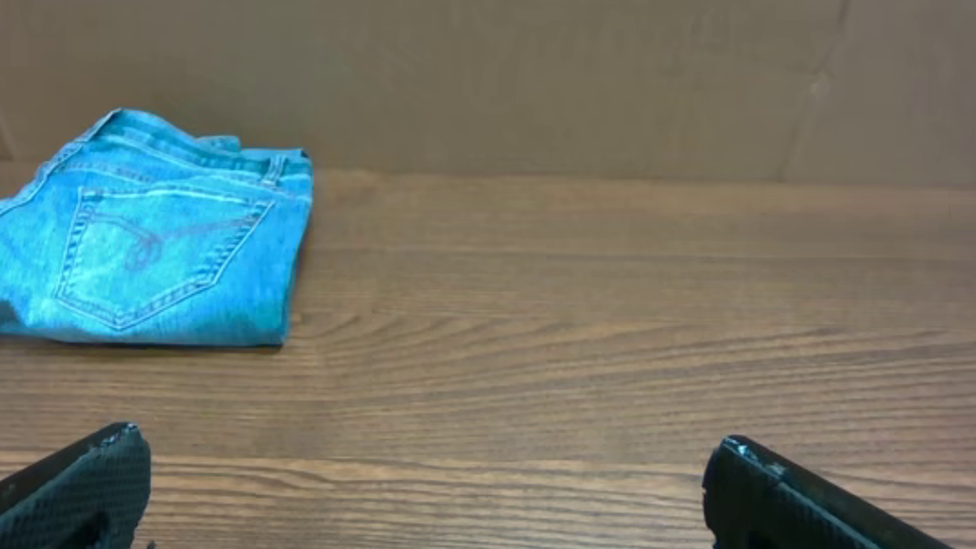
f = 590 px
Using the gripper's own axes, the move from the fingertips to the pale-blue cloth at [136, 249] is 20 centimetres to the left, 10 centimetres down and 28 centimetres forward.
